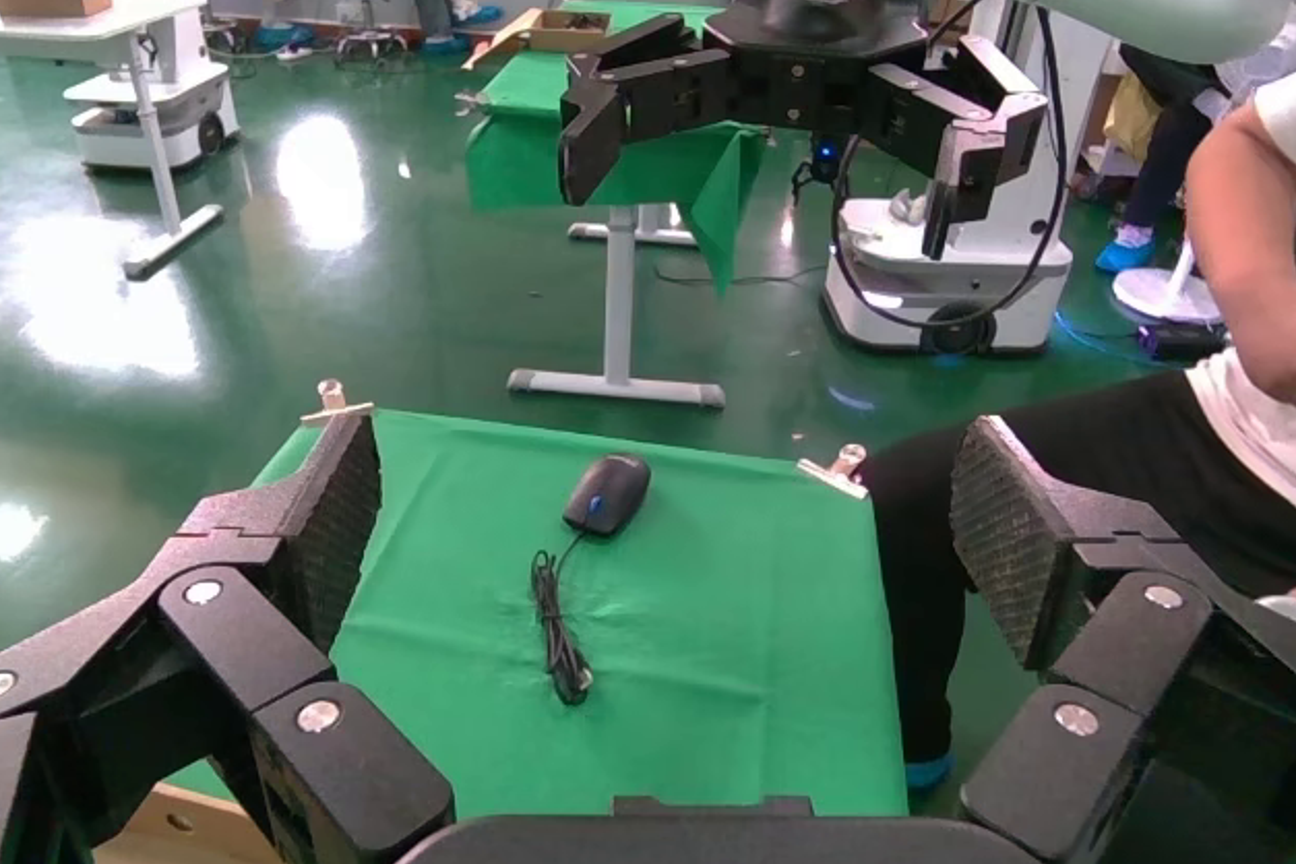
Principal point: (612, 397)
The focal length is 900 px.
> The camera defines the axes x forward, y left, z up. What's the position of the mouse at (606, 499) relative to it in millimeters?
(751, 5, -85)
